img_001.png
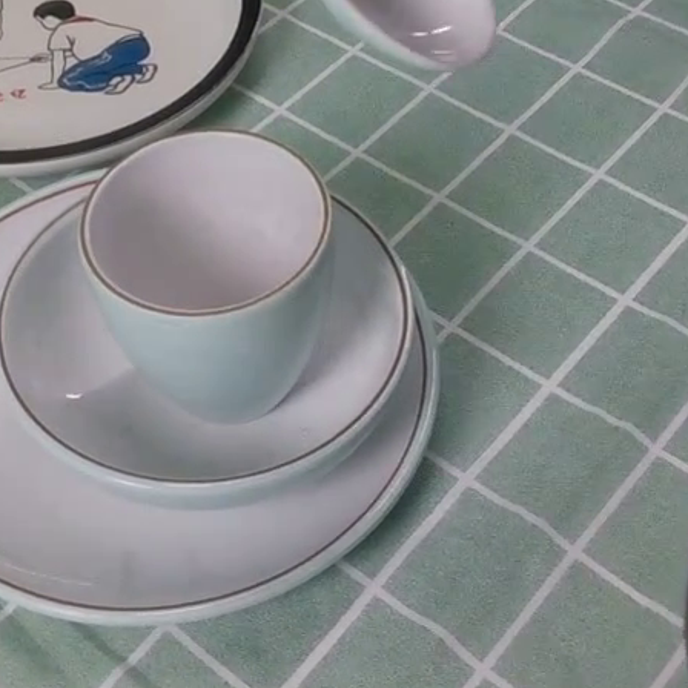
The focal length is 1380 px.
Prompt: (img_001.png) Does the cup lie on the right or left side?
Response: Left.

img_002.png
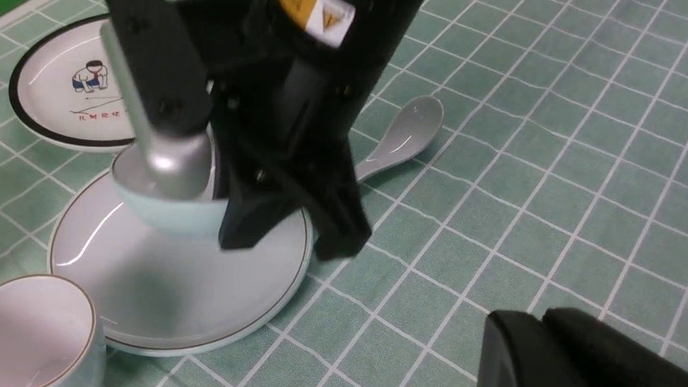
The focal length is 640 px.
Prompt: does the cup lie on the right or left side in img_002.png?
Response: Left.

